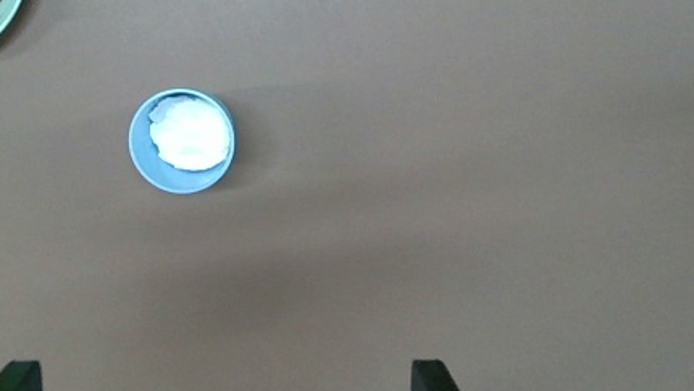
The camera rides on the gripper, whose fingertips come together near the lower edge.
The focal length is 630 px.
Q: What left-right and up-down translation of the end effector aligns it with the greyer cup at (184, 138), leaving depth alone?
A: Left: 6.0 cm and up: 3.0 cm
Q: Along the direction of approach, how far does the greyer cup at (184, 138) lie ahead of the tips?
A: 36.7 cm
